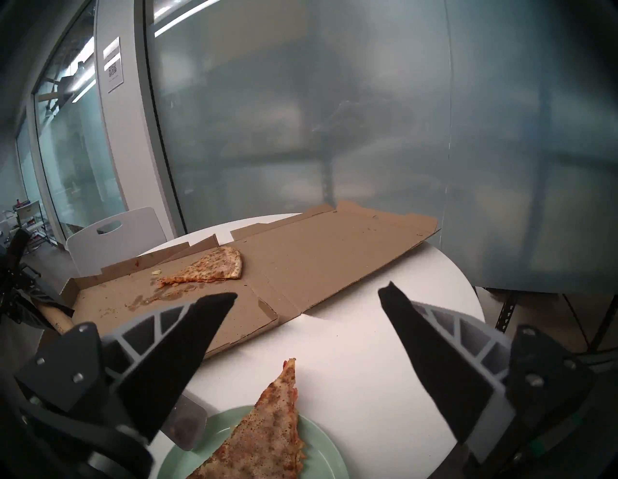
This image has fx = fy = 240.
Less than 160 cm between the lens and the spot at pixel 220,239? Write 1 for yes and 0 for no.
1

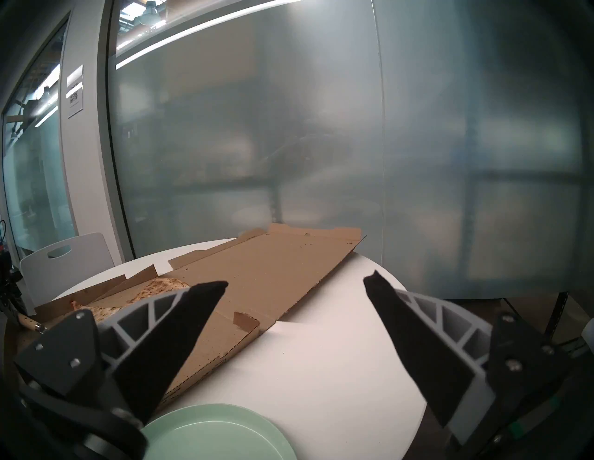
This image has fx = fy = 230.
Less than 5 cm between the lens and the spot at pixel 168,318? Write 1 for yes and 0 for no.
0

